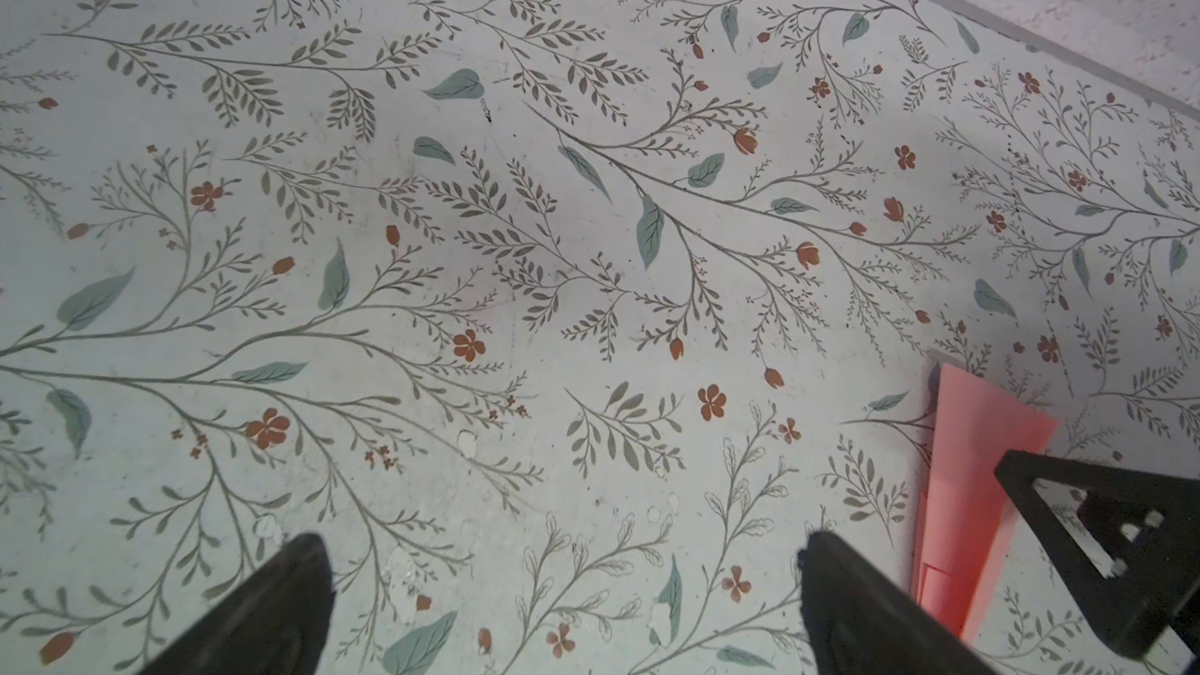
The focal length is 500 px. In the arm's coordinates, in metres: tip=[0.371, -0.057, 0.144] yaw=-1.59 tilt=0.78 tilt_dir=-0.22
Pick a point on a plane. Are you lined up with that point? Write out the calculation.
Plane: pixel (971, 492)
Where the gripper would land if it went straight down: (506, 492)
Offset right in the picture ≈ 0.250 m
Offset up in the picture ≈ -0.006 m
Picture right, in the arm's axes = (cos(yaw), sin(yaw)) = (cos(-1.59), sin(-1.59)) = (-0.019, -1.000)
Picture up, in the arm's axes = (-sin(yaw), cos(yaw)) = (1.000, -0.019)
Move = offset right · picture right + offset up · picture up = 0.250 · (-0.019, -1.000) + (-0.006) · (1.000, -0.019) = (-0.011, -0.250) m
New position = tip + move = (0.371, -0.057) + (-0.011, -0.250) = (0.360, -0.307) m
Length of the move = √((-0.011)² + (-0.250)²) = 0.250 m
Lined up (within 0.02 m)? 0.250 ≥ 0.02, so no
